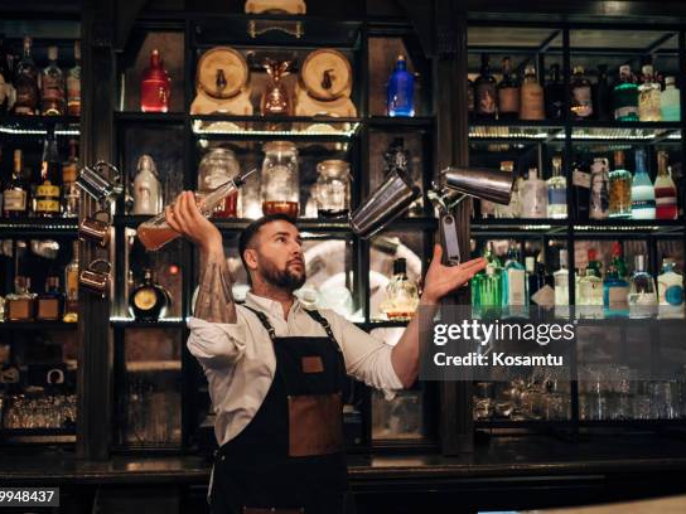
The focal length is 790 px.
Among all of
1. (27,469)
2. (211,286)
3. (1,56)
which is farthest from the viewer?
(1,56)

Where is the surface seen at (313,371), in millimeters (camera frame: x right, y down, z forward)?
(-93, 358, 2479)

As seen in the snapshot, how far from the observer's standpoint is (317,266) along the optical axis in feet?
11.3

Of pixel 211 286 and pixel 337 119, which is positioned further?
pixel 337 119

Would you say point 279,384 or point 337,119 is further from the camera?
point 337,119

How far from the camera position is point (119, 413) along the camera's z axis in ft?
10.5

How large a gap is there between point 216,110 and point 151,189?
0.41 m

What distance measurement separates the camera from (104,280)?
9.71 feet

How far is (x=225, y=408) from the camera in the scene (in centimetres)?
247

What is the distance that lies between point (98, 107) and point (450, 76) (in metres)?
1.40

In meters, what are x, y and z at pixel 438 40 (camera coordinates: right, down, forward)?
(0.38, -0.86, 3.14)

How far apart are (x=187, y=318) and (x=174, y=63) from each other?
114 cm

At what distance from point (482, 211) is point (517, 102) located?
49cm

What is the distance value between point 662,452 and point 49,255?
2707 millimetres

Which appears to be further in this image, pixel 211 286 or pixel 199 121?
pixel 199 121

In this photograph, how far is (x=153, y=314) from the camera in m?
3.15

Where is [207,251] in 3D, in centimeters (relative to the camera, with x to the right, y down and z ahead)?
(-39, -2, 227)

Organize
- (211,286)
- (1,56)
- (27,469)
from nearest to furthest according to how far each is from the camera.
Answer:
(211,286)
(27,469)
(1,56)

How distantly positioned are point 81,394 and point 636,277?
2396mm

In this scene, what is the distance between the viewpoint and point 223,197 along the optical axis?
2.42 metres

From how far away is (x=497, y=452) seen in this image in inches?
122

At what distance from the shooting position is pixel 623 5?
3.30 meters

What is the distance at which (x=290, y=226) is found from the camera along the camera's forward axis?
8.84ft
